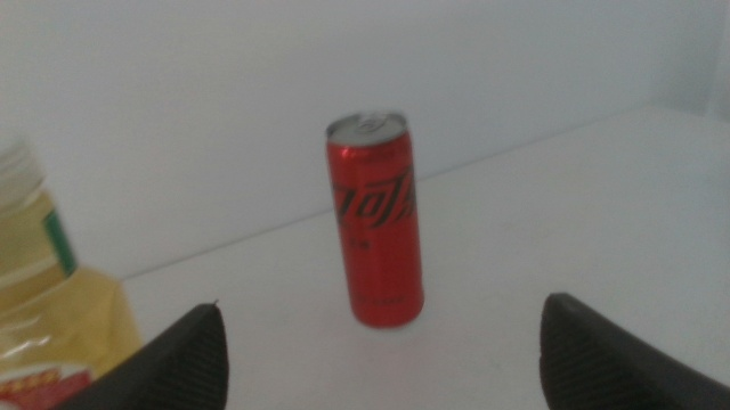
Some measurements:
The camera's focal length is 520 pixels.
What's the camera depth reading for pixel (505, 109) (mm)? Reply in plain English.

I'd say 600 millimetres.

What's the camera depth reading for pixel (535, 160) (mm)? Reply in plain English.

I'd say 614 millimetres.

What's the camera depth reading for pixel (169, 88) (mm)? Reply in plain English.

I'd say 427 millimetres.

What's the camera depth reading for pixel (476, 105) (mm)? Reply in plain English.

I'd say 578 millimetres.

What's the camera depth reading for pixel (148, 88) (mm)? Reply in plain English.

I'd say 420 millimetres.

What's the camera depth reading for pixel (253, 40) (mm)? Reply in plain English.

I'd say 442 millimetres.

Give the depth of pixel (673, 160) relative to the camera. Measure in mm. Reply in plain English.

About 572 millimetres from the camera.

